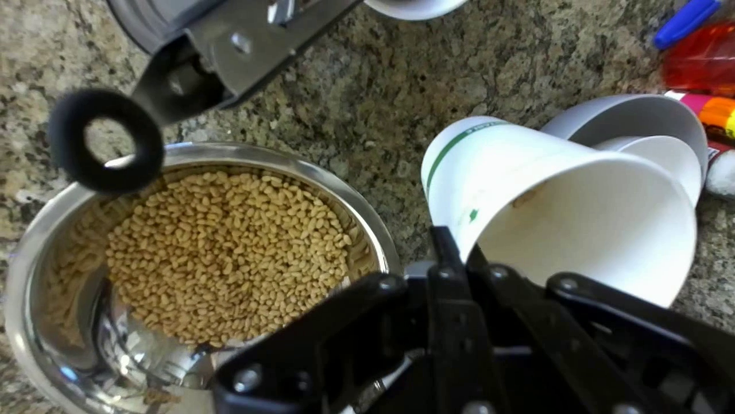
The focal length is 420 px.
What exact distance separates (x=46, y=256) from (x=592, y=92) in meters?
0.42

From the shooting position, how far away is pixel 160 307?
33.1 centimetres

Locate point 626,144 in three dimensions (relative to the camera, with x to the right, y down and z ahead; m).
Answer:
(0.195, -0.049, 0.323)

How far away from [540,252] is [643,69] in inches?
10.36

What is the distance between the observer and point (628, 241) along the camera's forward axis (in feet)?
0.59

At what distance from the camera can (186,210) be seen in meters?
0.30

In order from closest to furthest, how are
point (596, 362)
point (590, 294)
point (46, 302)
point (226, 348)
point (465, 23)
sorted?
point (596, 362) → point (590, 294) → point (46, 302) → point (465, 23) → point (226, 348)

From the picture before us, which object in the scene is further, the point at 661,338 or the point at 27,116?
the point at 27,116

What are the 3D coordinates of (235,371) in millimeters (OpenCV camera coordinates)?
(-28, 34, 87)

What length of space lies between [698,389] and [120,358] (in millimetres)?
341

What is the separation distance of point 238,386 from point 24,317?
0.814 ft

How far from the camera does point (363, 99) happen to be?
0.32m

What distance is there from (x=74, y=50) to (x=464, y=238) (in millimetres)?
261

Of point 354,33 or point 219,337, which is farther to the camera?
point 219,337

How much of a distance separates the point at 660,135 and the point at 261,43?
0.32m

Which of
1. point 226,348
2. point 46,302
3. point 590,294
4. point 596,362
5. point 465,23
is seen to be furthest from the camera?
point 226,348

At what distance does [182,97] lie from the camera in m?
0.11

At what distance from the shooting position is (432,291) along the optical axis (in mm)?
116

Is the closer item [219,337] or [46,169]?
[46,169]

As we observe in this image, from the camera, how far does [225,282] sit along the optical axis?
33.3 centimetres

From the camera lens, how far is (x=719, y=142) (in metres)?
0.36

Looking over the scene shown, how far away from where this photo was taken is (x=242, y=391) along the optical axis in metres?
0.08

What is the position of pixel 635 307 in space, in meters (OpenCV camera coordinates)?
(0.069, 0.026, 0.109)
